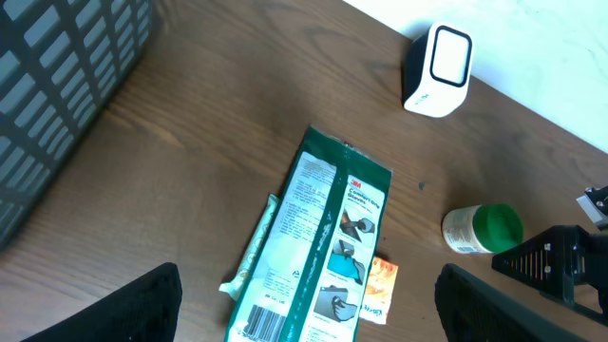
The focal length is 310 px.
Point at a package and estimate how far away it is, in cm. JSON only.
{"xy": [298, 304], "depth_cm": 32.5}
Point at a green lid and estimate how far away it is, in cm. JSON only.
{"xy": [497, 223], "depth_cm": 40.3}
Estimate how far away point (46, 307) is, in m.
0.29
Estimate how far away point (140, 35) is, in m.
0.32
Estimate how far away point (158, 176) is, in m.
0.35
